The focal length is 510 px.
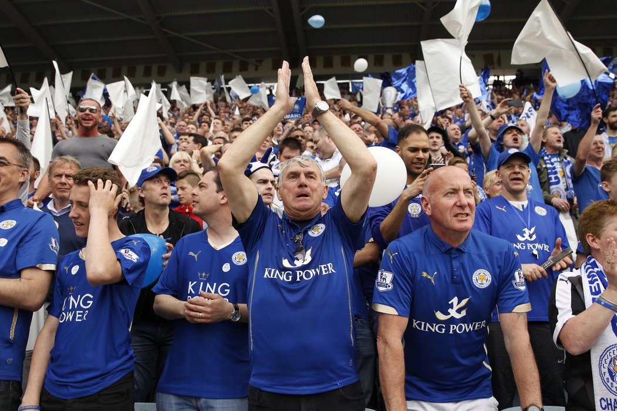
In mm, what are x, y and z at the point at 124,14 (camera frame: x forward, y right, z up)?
(19359, -6962, 7230)

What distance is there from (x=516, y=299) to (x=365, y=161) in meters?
1.01

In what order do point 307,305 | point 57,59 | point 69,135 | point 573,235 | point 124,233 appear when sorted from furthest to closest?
point 57,59, point 69,135, point 573,235, point 124,233, point 307,305

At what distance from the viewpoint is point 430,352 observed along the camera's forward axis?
8.16 feet

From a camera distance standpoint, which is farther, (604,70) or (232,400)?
(604,70)

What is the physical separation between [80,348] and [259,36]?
66.1ft

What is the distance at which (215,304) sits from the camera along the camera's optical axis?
103 inches

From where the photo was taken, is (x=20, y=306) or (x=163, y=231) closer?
(x=20, y=306)

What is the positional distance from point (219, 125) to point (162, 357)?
6448 millimetres

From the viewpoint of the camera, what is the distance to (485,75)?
10.2 meters

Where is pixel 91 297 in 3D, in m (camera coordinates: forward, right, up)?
(2.55, -1.08, -0.46)

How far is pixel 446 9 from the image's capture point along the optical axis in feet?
61.4

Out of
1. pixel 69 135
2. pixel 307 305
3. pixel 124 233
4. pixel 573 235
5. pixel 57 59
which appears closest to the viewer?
pixel 307 305

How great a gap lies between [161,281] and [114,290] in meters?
0.44

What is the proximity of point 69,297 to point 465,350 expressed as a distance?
1.99m

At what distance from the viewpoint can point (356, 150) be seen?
8.25 feet

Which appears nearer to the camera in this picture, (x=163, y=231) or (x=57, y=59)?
(x=163, y=231)

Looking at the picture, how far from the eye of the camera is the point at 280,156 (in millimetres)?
5418

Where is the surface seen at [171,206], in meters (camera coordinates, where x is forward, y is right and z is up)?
(4.92, -1.32, -0.01)

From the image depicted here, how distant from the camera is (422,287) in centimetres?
249

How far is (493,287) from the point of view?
2.52 meters

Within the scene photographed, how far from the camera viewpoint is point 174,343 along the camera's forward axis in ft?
9.56

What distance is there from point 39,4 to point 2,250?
2066 centimetres
